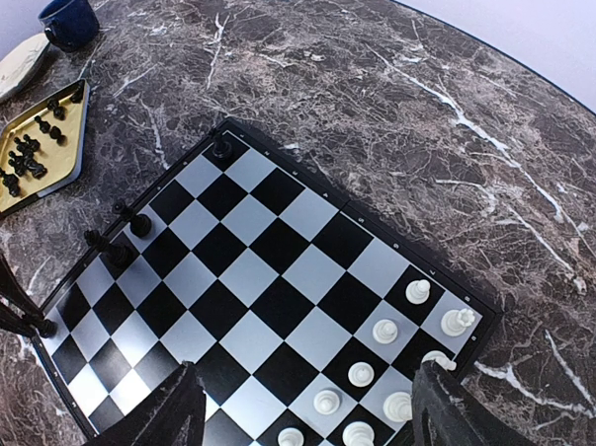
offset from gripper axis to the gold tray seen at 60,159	29.4 centimeters to the left, then 0.1 centimeters up
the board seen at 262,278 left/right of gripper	left
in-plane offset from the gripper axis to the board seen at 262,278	3.2 centimeters to the left, then 5.4 centimeters down
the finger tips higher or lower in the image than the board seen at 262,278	lower
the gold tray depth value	32.7 centimeters
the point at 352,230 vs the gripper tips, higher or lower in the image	higher
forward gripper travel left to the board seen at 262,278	12.4 centimeters
